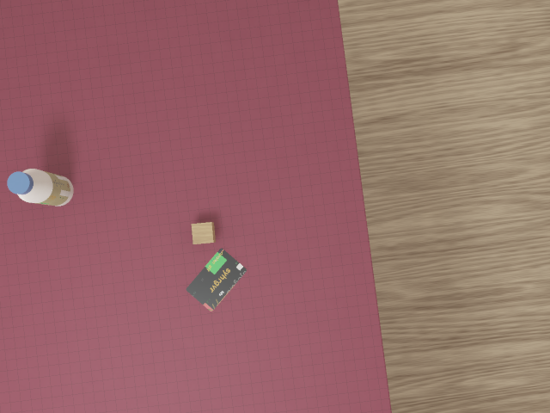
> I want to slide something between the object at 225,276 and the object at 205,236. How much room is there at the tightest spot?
1.2 cm
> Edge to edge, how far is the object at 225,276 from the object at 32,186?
22.9 cm
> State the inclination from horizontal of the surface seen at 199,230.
0°
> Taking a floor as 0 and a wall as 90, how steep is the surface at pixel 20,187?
1°
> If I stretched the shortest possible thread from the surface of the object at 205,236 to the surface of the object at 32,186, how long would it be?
19.6 cm
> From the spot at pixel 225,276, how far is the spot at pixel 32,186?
31.2 cm
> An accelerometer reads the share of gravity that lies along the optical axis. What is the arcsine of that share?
87°
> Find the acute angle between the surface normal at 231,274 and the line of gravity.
0°
